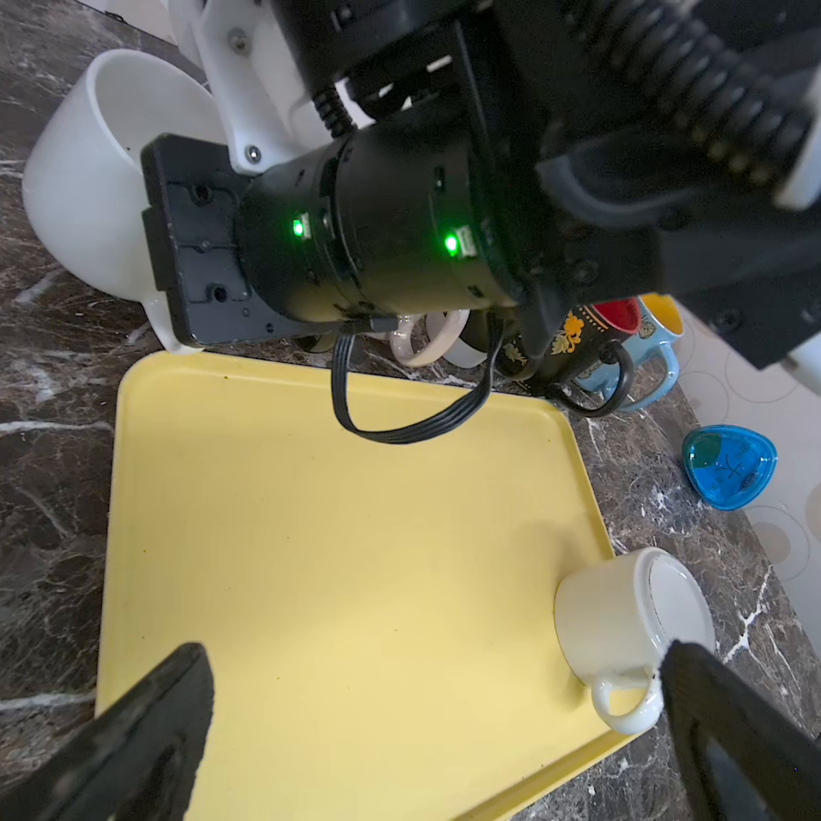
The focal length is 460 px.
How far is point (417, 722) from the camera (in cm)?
26.6
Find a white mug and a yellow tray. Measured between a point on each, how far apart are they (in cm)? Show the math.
White mug: pixel (630, 605), depth: about 30.8 cm
Yellow tray: pixel (360, 568), depth: about 28.8 cm
Offset in the image plane: about 18.0 cm
Depth offset = 30.8 - 28.8 = 2.0 cm
Distance = sqrt(offset in the image plane^2 + depth offset^2) = sqrt(18.0^2 + 2.0^2) = 18.1 cm
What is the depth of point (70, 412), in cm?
24.0
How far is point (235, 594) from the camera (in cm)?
24.2
